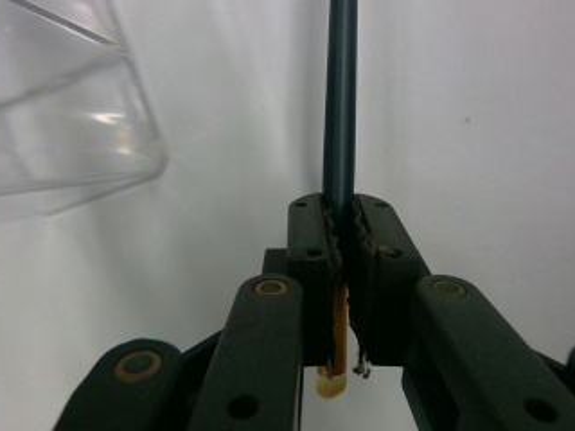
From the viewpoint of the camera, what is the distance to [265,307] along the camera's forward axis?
64 mm

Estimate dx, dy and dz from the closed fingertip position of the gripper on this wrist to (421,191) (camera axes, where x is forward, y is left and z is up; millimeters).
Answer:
(16, -31, 16)

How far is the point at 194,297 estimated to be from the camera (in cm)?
14.8

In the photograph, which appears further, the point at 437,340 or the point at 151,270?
the point at 151,270

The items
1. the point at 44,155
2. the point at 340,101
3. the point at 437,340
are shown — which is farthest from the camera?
the point at 44,155

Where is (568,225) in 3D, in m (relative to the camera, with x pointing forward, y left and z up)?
(0.123, -0.092, -0.003)

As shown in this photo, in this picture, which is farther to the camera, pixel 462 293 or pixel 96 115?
pixel 96 115

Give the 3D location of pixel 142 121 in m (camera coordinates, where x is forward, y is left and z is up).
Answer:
(0.140, 0.051, 0.033)

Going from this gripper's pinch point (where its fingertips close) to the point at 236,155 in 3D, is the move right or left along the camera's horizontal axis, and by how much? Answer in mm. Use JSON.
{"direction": "left", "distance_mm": 31}

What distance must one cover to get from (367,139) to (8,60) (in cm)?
13.3

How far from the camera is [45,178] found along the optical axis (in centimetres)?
15.0

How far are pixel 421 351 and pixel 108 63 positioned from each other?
0.444 ft

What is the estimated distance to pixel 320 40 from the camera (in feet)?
0.415

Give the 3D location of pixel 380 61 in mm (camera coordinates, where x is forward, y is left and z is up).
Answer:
(125, -30, 50)

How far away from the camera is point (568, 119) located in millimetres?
118

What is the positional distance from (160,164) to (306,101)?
0.185 ft

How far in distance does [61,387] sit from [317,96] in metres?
0.156

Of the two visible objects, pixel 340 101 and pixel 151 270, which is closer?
pixel 340 101

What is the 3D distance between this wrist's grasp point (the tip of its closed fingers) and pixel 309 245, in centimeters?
3.8

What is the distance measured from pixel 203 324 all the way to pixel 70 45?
0.365ft

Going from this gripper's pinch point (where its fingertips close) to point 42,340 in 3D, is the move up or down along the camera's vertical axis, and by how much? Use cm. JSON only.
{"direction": "down", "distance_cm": 4.4}

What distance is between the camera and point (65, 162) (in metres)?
0.147

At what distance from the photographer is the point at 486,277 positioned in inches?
5.11

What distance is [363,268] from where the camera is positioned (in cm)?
7.8

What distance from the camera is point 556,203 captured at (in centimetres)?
12.3

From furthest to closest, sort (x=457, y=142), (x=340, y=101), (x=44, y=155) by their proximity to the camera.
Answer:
(x=44, y=155) > (x=457, y=142) > (x=340, y=101)

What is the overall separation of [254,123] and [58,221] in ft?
0.283
